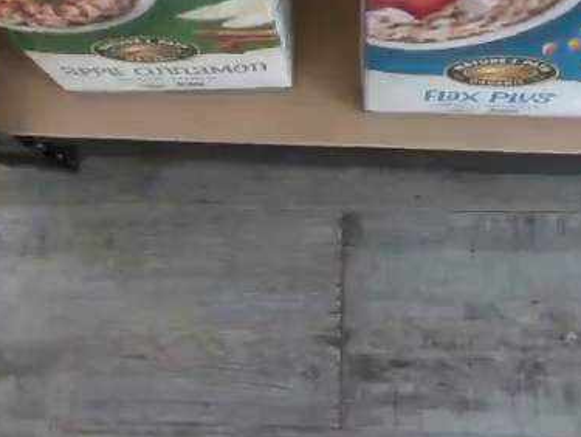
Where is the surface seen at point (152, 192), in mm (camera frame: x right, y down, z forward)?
(-88, -16, 594)

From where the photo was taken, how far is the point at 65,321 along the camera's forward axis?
59.0 cm

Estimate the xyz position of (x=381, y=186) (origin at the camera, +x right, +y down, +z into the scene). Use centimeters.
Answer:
(5.7, -2.0, 58.0)

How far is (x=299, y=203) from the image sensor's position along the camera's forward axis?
584mm

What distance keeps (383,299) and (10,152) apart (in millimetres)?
240

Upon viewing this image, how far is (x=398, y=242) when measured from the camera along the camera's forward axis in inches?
22.65

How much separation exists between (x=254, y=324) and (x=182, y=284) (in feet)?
0.17

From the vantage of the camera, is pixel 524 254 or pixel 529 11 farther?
pixel 524 254

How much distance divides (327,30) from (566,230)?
0.19m

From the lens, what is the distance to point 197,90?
0.51 meters

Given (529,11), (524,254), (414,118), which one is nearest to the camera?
(529,11)

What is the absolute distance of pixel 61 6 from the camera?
380 millimetres

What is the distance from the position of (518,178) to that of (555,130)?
0.250 feet

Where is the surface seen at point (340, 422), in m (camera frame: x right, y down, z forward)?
(0.030, 0.123, 0.567)

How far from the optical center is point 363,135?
50.8cm

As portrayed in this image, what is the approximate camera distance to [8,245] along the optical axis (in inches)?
23.55

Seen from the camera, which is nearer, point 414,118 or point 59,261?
point 414,118

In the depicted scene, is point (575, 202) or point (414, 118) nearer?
point (414, 118)

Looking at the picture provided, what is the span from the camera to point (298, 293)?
1.895ft

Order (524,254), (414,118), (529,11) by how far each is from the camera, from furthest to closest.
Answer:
(524,254)
(414,118)
(529,11)

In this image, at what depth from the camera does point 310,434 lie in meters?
0.57

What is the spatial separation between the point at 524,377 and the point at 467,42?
249 millimetres

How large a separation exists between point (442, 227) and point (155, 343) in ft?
0.63
